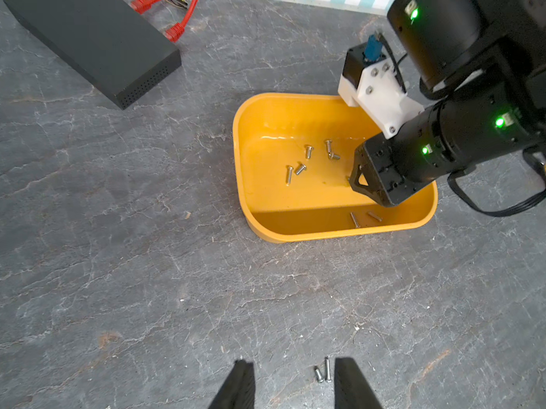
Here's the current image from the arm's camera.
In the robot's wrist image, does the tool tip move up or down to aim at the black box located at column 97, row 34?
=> up
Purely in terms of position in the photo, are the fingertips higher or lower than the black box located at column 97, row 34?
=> lower
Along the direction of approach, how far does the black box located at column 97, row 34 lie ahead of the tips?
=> around 12.1 inches
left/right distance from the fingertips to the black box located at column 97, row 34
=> 8.9 inches left
